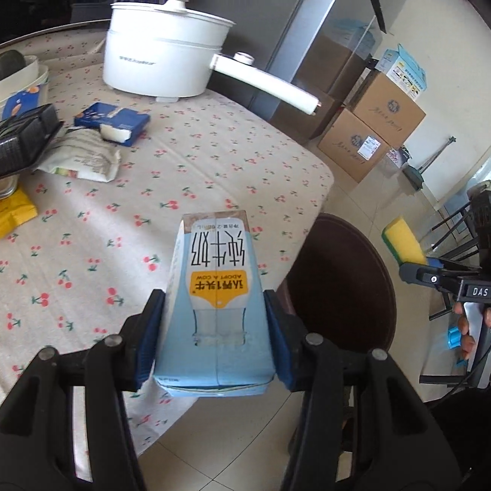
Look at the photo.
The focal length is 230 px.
Input: Where would the white pot @ (160, 50) land, top or bottom, once the image is given a quarter-turn clockwise? Answer in JSON.
Output: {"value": "top"}
Input: To hold on to the white pot @ (160, 50) for as long as possible while panning, which way should the camera go, left or right? Answer in JSON.
Output: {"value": "left"}
